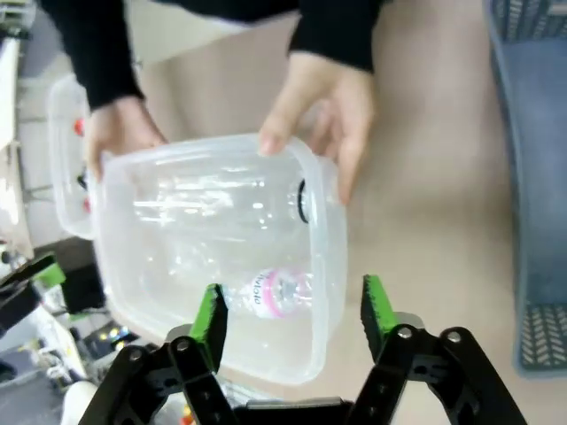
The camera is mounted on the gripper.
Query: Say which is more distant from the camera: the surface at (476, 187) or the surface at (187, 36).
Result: The surface at (187, 36)
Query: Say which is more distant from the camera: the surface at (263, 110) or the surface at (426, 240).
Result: The surface at (263, 110)
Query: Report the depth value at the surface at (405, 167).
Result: 13.1 in
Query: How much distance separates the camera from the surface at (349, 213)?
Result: 14.9 in
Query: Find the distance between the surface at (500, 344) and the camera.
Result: 12.1 in
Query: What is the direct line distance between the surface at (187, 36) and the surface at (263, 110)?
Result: 58.5 in
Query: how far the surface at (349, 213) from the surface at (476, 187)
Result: 5.9 in
